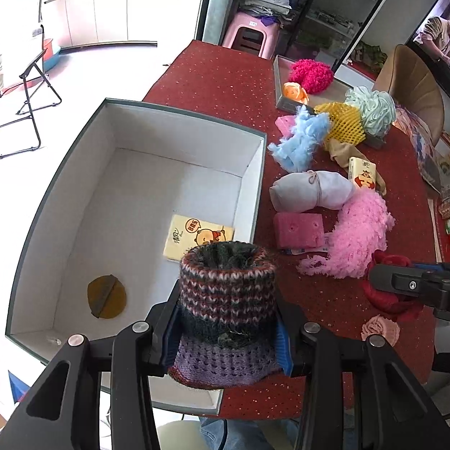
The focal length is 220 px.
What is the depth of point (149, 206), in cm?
26.9
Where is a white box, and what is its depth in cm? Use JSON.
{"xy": [141, 163], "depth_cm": 28.6}
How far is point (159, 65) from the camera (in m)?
1.136
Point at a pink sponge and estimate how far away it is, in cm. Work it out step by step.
Position in the image: (295, 229)
Edge pixels: (298, 213), (298, 248)
Size in pixels = 248 − 213 = 35 px
Physical size ≈ 4.6 cm
Distance = focal length × physical size ÷ size in pixels = 220 × 4.6 ÷ 35 = 28.9 cm
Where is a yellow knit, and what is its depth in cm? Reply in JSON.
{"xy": [345, 117], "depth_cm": 36.3}
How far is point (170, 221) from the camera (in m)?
0.268
